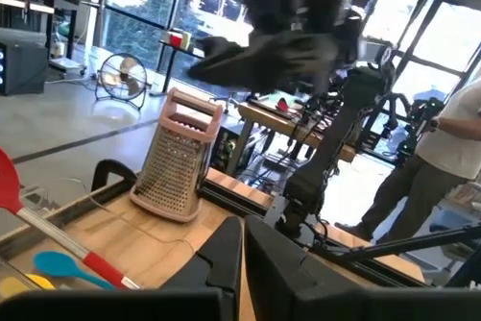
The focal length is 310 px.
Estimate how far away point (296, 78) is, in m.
0.32
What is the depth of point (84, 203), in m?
0.60
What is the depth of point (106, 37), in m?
4.78
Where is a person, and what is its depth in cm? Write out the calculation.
Location: (472, 115)
Opposite edges: (433, 129), (480, 168)
Span in the image = sqrt((480 - 433)^2 + (168 - 129)^2) = 61 px
Physical span: about 31.3 cm
Depth = focal length * physical span / span in the image = 310 * 31.3 / 61 = 159.1 cm
